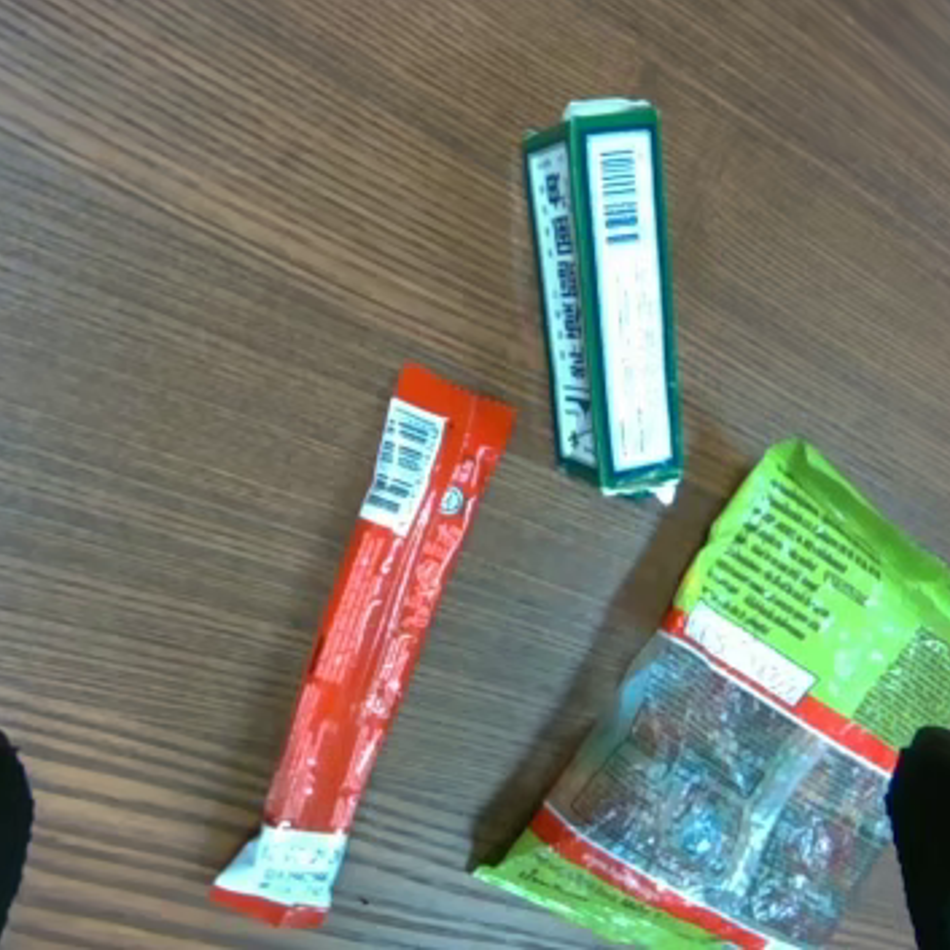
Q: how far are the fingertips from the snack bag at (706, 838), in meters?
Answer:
0.208 m
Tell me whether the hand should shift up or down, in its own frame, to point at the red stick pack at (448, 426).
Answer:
Down
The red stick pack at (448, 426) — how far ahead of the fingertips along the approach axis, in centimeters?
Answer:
14.8 cm
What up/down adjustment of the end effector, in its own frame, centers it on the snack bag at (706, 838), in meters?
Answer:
0.151 m down
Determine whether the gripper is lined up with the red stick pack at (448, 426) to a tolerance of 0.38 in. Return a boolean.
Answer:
False
